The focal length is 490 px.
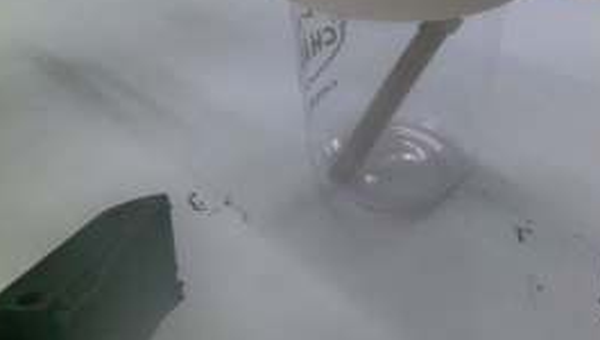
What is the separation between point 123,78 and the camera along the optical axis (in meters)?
0.296

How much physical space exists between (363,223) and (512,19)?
214mm

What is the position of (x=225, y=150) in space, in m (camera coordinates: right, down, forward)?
(-0.035, -0.009, 0.238)

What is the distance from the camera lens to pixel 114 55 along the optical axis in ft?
1.042

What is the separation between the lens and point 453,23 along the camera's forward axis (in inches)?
5.38

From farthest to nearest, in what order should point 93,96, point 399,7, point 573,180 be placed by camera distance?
point 93,96
point 573,180
point 399,7

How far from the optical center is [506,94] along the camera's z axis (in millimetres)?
257

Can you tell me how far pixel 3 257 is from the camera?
0.197m

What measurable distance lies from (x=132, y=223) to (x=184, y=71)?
0.756 ft

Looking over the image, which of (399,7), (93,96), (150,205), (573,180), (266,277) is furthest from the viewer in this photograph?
(93,96)

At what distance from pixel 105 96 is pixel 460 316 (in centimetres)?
22.0

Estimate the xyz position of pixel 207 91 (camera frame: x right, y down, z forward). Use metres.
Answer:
(-0.050, -0.043, 0.278)

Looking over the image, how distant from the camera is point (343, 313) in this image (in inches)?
6.52

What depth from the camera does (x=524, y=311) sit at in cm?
15.9

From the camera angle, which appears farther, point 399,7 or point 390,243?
point 390,243

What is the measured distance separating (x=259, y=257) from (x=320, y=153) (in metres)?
0.046

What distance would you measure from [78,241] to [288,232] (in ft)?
0.407

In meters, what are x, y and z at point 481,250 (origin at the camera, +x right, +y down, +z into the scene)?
(0.068, 0.030, 0.180)

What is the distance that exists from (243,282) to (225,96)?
126 millimetres

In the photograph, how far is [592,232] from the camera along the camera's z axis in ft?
0.595

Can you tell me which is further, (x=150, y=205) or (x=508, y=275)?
(x=508, y=275)

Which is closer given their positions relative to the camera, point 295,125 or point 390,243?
point 390,243

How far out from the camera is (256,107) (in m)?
0.264
